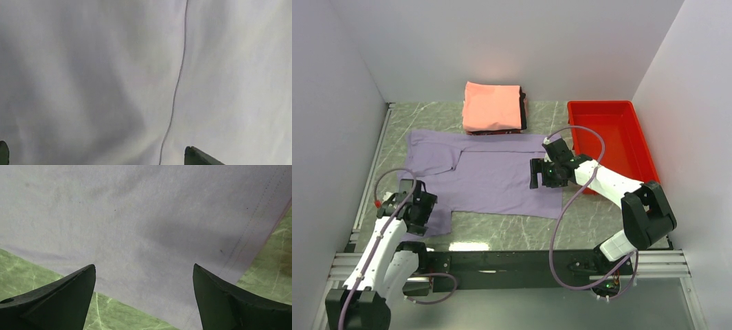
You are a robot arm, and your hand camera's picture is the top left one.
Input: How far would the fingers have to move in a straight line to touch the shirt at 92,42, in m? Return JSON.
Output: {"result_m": 0.055}
